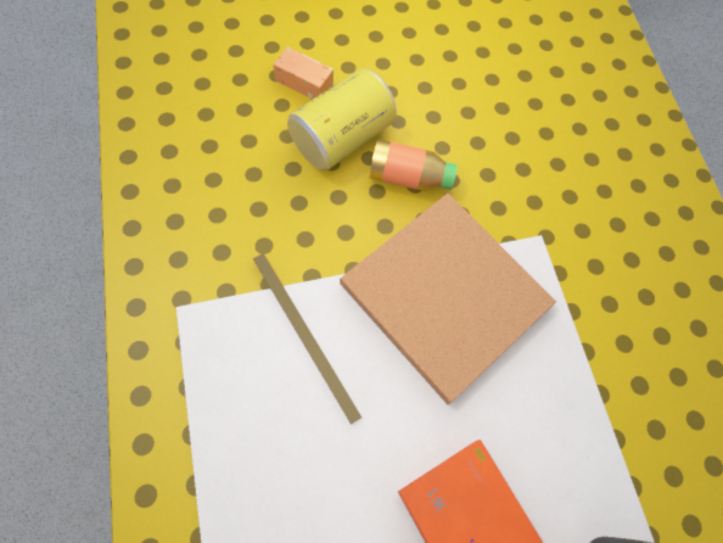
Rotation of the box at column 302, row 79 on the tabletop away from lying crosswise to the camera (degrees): 29°
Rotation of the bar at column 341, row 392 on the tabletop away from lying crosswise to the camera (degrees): 58°
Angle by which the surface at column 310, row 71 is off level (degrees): 0°
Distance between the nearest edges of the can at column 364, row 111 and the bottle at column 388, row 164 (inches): 0.3 inches
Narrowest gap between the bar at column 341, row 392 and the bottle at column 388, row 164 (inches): 5.8 inches
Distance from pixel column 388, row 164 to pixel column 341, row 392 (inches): 9.9 inches
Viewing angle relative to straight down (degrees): 20°
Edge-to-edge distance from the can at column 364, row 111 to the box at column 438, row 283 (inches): 4.2 inches
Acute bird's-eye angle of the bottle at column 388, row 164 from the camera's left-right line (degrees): 13°
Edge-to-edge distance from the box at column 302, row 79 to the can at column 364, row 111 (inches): 0.7 inches
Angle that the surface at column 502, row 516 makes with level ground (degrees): 0°
